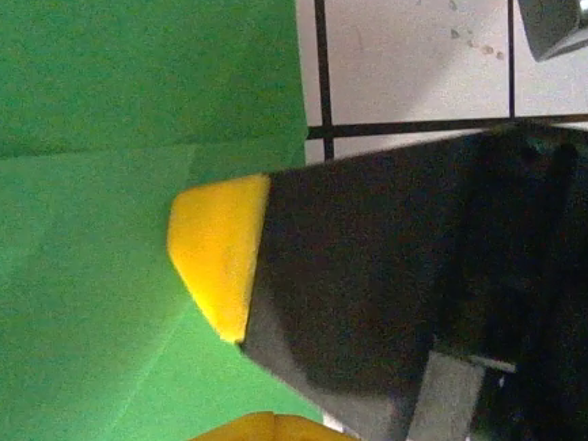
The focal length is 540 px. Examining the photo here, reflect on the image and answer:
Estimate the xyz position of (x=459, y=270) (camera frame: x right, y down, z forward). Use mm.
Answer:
(28, 9, 94)

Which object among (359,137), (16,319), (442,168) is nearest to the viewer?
(442,168)

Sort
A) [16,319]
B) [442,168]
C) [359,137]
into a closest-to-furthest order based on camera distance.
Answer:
[442,168] < [16,319] < [359,137]

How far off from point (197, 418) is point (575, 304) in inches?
3.78

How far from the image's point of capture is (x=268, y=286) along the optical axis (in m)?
0.100

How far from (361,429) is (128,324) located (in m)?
0.061

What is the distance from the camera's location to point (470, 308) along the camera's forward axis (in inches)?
3.72

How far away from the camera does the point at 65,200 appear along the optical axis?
11.5cm

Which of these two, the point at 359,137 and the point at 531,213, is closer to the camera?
the point at 531,213

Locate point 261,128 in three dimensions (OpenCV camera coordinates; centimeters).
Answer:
(-0.9, -2.5, 14.7)

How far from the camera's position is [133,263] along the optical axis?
126 mm

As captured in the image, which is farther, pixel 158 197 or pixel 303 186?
pixel 158 197

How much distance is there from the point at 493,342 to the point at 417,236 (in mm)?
24

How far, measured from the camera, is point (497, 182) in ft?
0.303

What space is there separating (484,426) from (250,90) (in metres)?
0.098

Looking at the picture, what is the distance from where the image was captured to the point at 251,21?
144mm

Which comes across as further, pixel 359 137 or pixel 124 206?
pixel 359 137

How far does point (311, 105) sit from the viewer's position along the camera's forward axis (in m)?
0.158

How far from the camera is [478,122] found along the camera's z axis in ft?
0.687

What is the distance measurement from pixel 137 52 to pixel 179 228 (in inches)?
1.66

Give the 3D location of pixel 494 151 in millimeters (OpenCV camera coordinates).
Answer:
(33, -11, 92)

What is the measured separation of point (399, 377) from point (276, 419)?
0.077 ft

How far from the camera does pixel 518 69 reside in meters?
0.225
